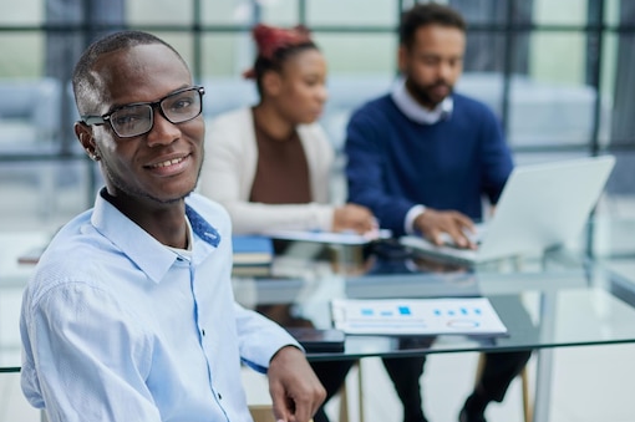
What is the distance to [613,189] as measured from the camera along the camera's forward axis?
485cm

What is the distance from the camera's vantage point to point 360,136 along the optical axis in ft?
9.64

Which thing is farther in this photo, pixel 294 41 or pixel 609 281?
pixel 294 41

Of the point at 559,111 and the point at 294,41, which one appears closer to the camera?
the point at 294,41

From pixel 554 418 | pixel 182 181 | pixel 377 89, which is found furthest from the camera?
pixel 377 89

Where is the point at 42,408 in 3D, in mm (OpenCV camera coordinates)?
(-463, 334, 1708)

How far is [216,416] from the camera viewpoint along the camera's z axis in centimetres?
151

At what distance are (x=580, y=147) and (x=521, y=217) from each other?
243cm

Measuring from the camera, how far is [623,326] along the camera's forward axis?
196cm

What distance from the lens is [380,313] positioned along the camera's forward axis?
1952 millimetres

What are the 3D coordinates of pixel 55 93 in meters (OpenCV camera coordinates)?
(-1.08, -0.48, 4.17)

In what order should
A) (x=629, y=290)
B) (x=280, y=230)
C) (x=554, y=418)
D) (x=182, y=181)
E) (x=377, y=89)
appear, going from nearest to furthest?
1. (x=182, y=181)
2. (x=629, y=290)
3. (x=280, y=230)
4. (x=554, y=418)
5. (x=377, y=89)

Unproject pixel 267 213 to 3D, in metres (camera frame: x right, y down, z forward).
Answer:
(-0.13, 0.01, 2.61)

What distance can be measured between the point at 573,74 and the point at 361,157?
2.03m

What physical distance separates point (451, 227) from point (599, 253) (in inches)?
16.4

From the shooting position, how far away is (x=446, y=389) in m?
3.38

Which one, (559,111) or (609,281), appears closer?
(609,281)

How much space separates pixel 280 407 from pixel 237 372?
0.30 ft

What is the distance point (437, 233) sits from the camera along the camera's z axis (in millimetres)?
2459

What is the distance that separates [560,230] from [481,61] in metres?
2.07

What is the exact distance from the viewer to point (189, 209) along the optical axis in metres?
1.68

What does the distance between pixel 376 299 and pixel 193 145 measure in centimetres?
68

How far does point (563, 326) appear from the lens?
6.35ft
